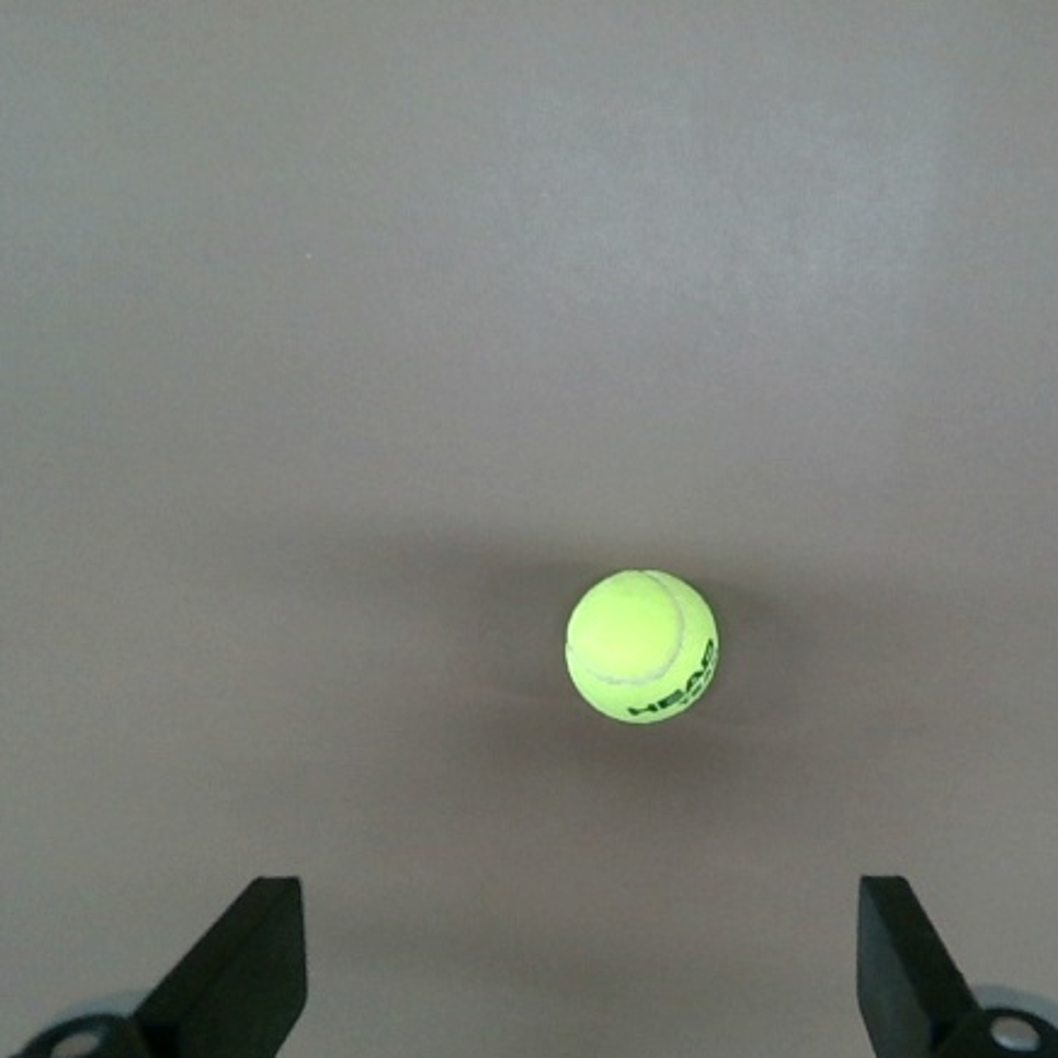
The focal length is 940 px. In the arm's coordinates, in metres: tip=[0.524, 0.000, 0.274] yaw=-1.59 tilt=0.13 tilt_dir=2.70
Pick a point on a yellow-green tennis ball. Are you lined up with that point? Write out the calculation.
Yellow-green tennis ball: pixel (644, 629)
Where the gripper would land: (650, 550)
Offset right in the image ≈ -0.001 m
Offset up in the image ≈ -0.023 m
Image right, in the arm's axes = (cos(yaw), sin(yaw)) = (cos(-1.59), sin(-1.59)) = (-0.019, -1.000)
Image up, in the arm's axes = (-sin(yaw), cos(yaw)) = (1.000, -0.019)
Move = offset right × image right + offset up × image up = -0.001 × (-0.019, -1.000) + (-0.023) × (1.000, -0.019) = (-0.023, 0.001) m
New position = tip + move = (0.524, 0.000) + (-0.023, 0.001) = (0.501, 0.001) m
Length of the move = √((-0.023)² + 0.001²) = 0.023 m
Lined up (within 0.02 m)? 0.023 ≥ 0.02, so no
